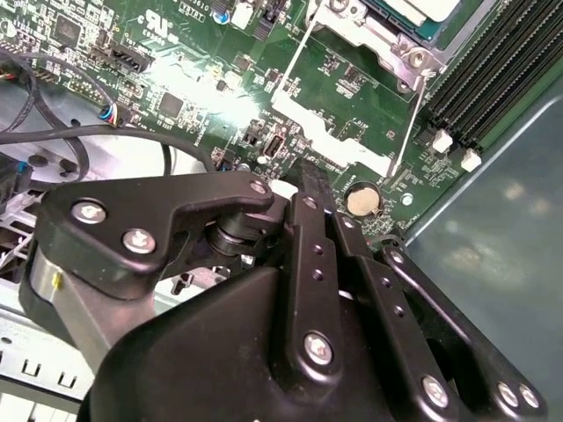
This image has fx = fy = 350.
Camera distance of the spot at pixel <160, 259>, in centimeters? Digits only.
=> 7.3
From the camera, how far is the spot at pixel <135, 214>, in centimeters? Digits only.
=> 8.0
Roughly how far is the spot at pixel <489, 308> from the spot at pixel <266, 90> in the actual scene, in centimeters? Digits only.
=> 20.8
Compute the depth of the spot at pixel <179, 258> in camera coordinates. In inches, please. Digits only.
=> 3.9
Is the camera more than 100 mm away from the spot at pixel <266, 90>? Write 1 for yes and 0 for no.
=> 1
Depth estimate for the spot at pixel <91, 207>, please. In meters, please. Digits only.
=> 0.075
